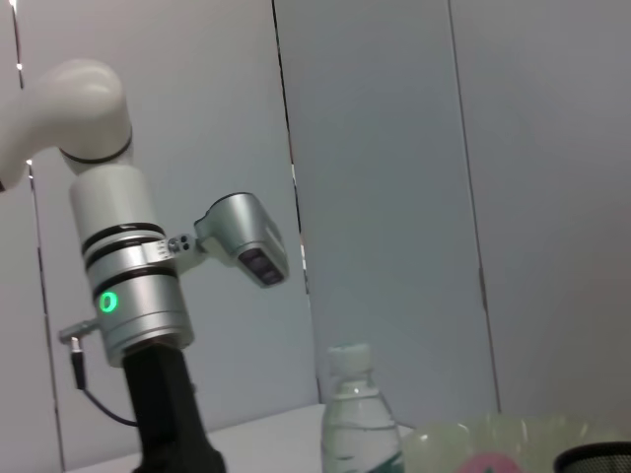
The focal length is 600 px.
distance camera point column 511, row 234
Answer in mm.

Its depth is about 634 millimeters.

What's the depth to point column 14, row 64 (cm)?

Around 81.4 centimeters.

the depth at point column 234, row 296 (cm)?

95.4 centimeters.

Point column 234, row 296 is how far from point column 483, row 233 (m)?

Looks like 0.441 meters.

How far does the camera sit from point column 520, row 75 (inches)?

Around 23.7 inches.

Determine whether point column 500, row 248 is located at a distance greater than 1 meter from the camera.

no

